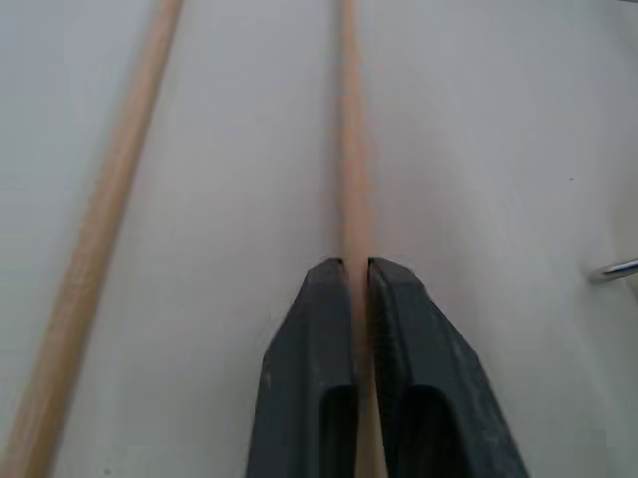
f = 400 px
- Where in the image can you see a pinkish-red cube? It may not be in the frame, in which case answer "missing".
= missing
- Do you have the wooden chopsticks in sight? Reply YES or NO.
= YES
